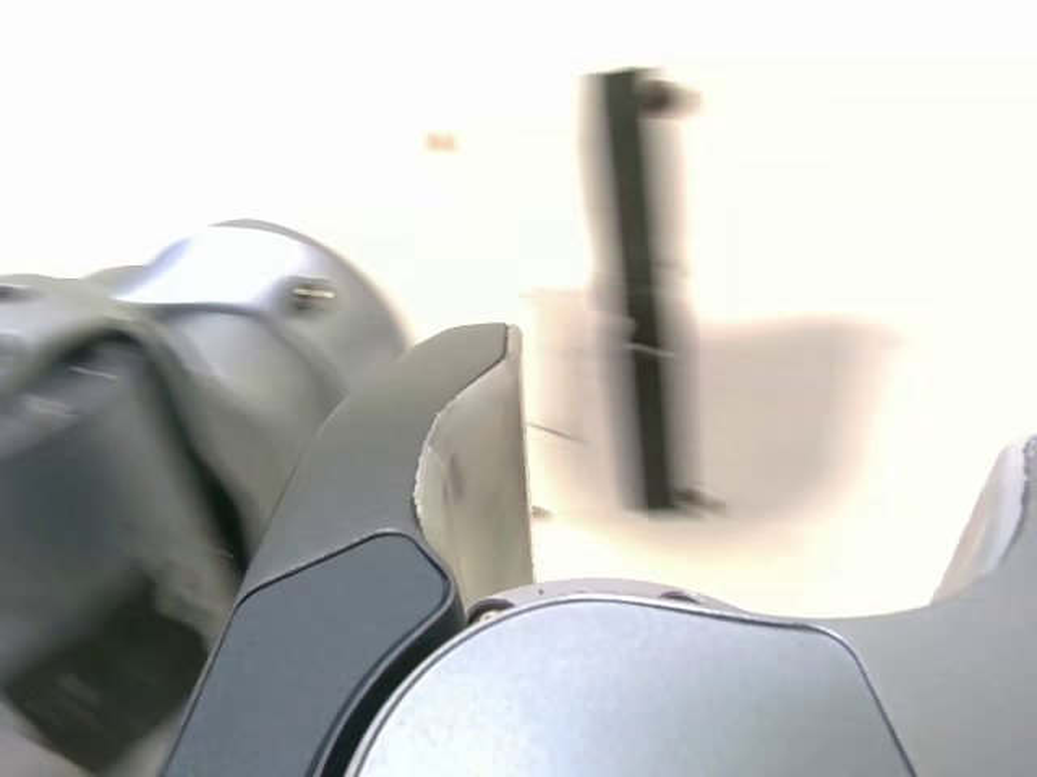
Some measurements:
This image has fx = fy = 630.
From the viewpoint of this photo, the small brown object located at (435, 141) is 17.6 cm away.
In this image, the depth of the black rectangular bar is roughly 16.5 cm.
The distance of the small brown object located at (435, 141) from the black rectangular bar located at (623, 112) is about 5.2 cm.
